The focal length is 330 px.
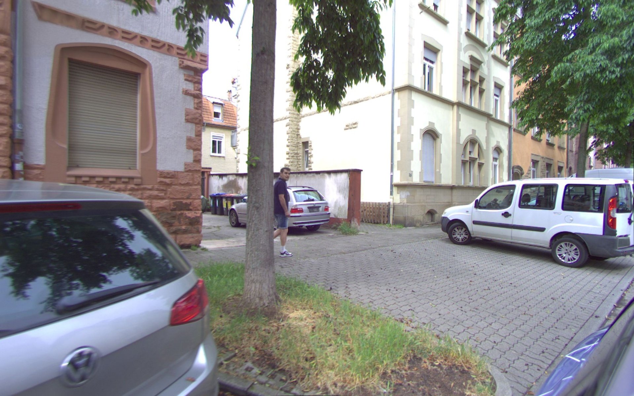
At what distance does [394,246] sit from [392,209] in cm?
501

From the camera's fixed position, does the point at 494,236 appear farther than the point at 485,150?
No

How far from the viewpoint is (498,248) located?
8427 mm

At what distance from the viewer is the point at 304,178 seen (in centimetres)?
1270

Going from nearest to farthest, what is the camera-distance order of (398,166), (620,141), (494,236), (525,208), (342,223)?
(525,208)
(494,236)
(342,223)
(398,166)
(620,141)

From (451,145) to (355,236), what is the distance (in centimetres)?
812

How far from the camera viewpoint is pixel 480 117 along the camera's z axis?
16495 millimetres

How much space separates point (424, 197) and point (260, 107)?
37.4 ft

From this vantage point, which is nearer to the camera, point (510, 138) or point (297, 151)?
point (297, 151)

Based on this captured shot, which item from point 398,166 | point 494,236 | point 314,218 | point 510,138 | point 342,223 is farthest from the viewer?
point 510,138

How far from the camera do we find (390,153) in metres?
13.4

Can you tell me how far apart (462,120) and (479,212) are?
8064mm

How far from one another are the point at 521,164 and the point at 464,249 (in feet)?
52.5

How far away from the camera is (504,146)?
1895cm

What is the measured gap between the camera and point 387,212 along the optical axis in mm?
13337

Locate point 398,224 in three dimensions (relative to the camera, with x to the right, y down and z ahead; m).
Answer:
(3.38, 1.14, 12.97)

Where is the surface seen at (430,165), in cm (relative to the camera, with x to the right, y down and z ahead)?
(511, -122, 1422)

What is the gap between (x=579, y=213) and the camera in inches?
262

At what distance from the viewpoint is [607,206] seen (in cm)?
631

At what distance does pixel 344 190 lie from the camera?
11.1 meters

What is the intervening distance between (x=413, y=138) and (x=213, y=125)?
2540 cm

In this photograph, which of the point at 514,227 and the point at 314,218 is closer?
the point at 514,227

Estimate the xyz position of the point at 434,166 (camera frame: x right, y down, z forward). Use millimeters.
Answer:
(5346, -1188, 14418)
